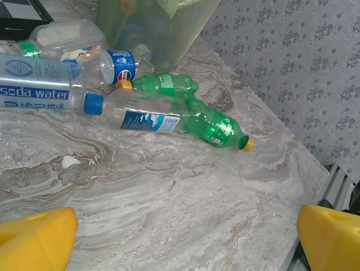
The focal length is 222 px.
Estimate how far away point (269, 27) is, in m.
0.694
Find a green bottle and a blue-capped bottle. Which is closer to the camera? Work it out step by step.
Green bottle: pixel (216, 127), depth ≈ 39.9 cm
Blue-capped bottle: pixel (146, 116), depth ≈ 33.7 cm
Comparison: 33.7 < 39.9
Answer: blue-capped bottle
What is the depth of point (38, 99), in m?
0.286
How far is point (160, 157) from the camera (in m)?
0.360
